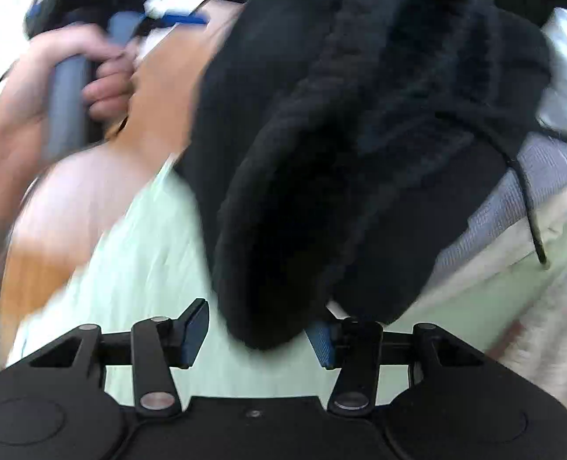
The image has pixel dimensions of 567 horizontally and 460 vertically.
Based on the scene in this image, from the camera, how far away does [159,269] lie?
1.434ft

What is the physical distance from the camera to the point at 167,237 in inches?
18.08

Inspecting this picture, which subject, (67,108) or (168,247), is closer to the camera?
(67,108)

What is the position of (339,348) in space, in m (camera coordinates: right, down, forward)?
(0.016, 0.034, 0.090)

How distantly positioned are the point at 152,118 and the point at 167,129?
12.9 cm

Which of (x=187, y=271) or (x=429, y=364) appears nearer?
(x=429, y=364)

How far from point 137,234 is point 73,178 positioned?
72.2 centimetres

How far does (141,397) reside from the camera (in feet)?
0.180

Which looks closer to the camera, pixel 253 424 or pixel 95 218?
pixel 253 424

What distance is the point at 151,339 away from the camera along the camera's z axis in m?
0.081

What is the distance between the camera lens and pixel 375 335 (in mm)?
88

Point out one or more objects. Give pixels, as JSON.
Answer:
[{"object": "grey handle", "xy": [68, 103]}]

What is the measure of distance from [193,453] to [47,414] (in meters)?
0.028

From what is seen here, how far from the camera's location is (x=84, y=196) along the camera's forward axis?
83.4cm

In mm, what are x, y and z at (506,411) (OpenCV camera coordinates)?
(45, 35, 47)

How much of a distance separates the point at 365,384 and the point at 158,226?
471 mm

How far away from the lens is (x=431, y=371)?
6.6 centimetres

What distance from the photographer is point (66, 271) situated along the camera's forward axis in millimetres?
693
